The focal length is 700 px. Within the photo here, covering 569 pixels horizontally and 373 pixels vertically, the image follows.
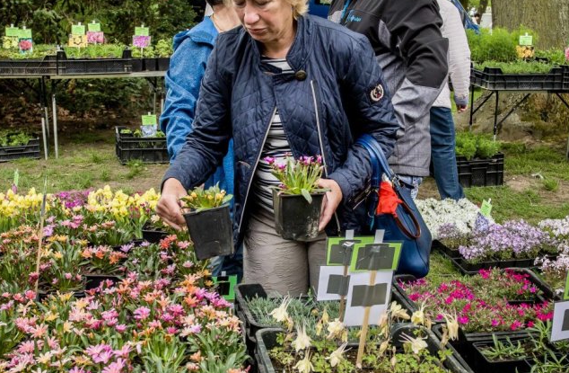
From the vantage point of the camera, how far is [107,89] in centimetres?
1006

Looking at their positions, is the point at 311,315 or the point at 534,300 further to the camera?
the point at 534,300

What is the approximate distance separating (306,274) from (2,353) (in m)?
1.11

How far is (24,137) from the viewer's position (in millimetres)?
7923

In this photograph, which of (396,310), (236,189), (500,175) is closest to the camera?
(396,310)

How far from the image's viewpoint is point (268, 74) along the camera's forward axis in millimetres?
2414

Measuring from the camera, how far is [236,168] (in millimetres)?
2558

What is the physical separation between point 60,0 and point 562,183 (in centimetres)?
665

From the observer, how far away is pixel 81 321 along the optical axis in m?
2.26

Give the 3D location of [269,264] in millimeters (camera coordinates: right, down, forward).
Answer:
(-56, 285, 2596)

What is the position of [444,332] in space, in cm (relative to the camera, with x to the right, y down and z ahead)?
(48, 44, 219)

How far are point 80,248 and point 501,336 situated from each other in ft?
6.14

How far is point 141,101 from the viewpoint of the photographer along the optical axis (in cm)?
1062

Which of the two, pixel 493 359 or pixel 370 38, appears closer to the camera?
pixel 493 359

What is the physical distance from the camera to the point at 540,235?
15.3 ft

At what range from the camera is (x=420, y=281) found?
9.77 feet

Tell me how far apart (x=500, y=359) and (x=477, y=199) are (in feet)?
14.1

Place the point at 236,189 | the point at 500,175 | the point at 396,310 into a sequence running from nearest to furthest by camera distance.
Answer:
the point at 396,310
the point at 236,189
the point at 500,175

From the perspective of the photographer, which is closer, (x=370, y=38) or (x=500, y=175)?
(x=370, y=38)

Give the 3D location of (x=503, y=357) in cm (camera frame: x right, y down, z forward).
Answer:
(72, 56, 243)

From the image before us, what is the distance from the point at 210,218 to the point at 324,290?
17.2 inches

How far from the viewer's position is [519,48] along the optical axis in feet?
24.5

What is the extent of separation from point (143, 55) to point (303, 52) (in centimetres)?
584
